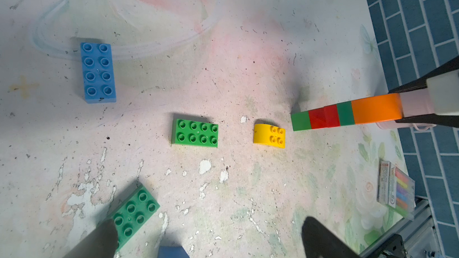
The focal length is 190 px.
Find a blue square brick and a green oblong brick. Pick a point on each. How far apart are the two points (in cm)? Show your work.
Blue square brick: pixel (96, 54), depth ≈ 22.0 cm
Green oblong brick: pixel (300, 118), depth ≈ 34.9 cm
Offset in the image plane ≈ 30.9 cm
Depth offset = 34.9 − 22.0 = 12.9 cm
Straight-line distance = √(offset in the image plane² + depth offset²) = √(30.9² + 12.9²) = 33.5 cm
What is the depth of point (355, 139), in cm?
45.3
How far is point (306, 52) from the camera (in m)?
0.420
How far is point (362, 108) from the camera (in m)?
0.261
